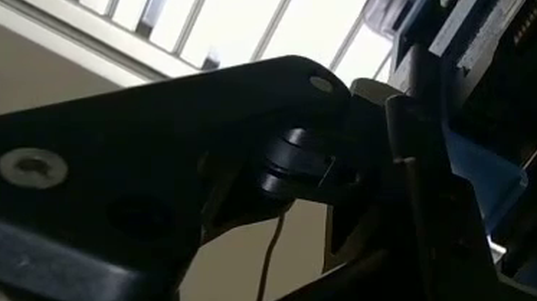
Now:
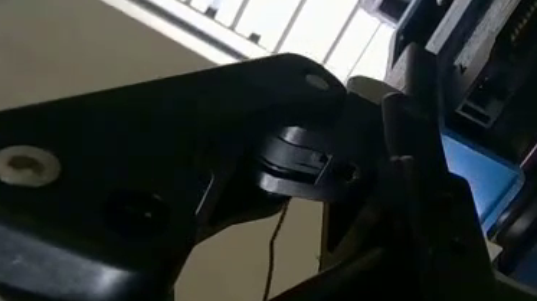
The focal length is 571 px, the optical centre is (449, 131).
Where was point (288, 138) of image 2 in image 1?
moved
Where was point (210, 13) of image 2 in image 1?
[143, 31]
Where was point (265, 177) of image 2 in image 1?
on the gripper
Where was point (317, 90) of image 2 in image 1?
on the gripper
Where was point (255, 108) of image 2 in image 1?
on the gripper
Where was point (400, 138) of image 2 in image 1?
on the gripper
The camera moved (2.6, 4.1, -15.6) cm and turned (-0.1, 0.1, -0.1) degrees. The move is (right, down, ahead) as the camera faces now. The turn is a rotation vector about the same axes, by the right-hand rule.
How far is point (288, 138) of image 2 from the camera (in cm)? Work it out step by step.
In image 1: it moved, so can't triangulate
Depth ≈ 10.1 cm
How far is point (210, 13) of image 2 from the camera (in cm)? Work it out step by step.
In image 1: (143, 31)
Lens distortion: small
Corrected for the turn = (143, 31) rotated by (0.1, -0.1, 0.1) degrees = (142, 29)
Shift in x = 142 − 210 = -68 px
Pixels from centre = 142 − 449 = -307 px
Depth = (focal length × move right − pixels from centre × move ahead) ÷ shift = (571 × 2.6 − (-307) × (-15.6)) ÷ (-68) = (1484.6 − 4789.2) ÷ (-68) = -3304.6 ÷ (-68) = 48.6 cm
